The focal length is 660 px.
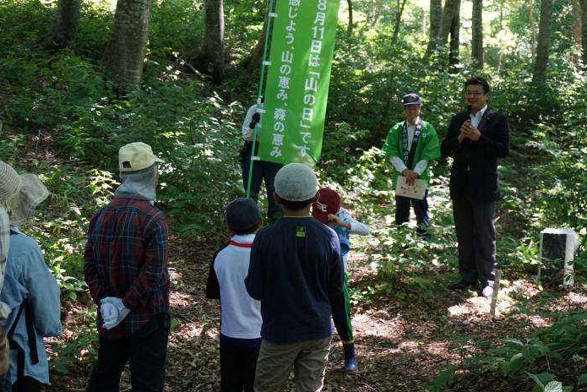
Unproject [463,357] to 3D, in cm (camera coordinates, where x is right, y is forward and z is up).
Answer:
(136, 530, -130)

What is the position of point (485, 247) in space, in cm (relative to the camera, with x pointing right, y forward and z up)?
(205, 703, -56)

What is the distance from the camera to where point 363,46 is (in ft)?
52.1

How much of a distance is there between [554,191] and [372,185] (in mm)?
3561

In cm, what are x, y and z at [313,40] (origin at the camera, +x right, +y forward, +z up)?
(21, 664, 158)

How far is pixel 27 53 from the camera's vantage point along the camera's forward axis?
12542 millimetres

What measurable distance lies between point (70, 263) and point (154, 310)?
2.75 m

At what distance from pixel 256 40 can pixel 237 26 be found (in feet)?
2.41

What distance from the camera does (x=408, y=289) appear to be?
7.22m

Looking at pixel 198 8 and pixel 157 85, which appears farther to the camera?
pixel 198 8

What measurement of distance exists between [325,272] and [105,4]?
14.6 meters

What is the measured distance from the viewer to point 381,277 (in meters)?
7.34

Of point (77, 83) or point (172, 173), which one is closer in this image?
point (172, 173)

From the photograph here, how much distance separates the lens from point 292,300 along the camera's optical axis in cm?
353

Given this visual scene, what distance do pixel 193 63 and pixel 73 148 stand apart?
634cm

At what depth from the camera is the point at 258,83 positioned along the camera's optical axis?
1485cm

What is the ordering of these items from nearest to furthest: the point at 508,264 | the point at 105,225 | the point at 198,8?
the point at 105,225, the point at 508,264, the point at 198,8

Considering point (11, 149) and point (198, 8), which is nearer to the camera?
point (11, 149)

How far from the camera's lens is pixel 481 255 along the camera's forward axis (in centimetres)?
708

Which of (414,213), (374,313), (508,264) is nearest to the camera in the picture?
(374,313)

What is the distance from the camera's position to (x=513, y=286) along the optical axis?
7417mm

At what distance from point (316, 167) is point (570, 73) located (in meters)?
8.46

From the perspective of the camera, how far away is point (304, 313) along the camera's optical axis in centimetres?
354
